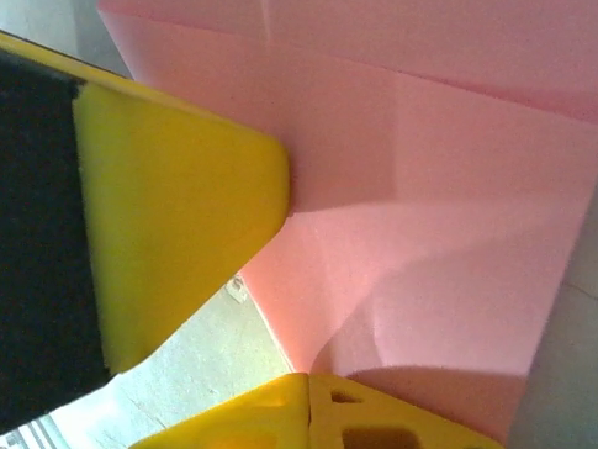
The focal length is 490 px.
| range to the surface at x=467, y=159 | 6.3 cm |
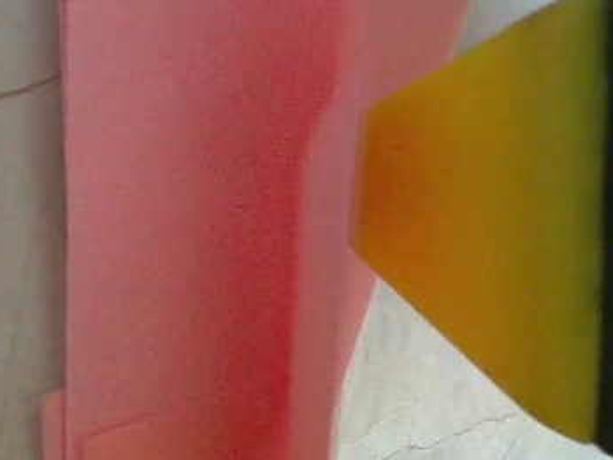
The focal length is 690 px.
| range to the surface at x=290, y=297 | 10.1 cm |
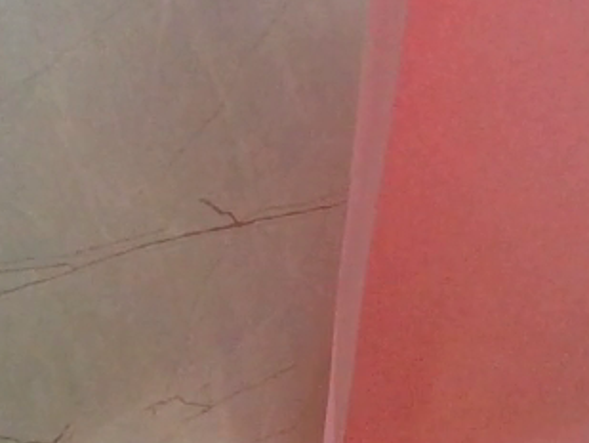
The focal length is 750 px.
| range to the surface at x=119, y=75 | 9.6 cm |
